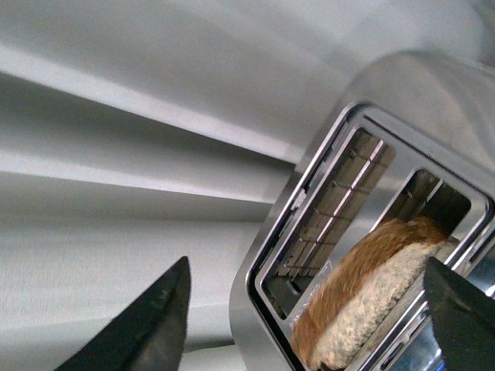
1. From where the fingers are now, what move reaches the bread? Give all three directions. A rough figure will do. Tell me briefly.
The fingertips need to go 5 cm right, 9 cm down and 8 cm forward.
2. How far forward of the tool tip is the toaster, along the tool axis? A rough figure will do. Tell me briefly.
11 cm.
3. Does the toaster lie on the left-hand or right-hand side of the gripper? Tell me briefly.
My answer: right.
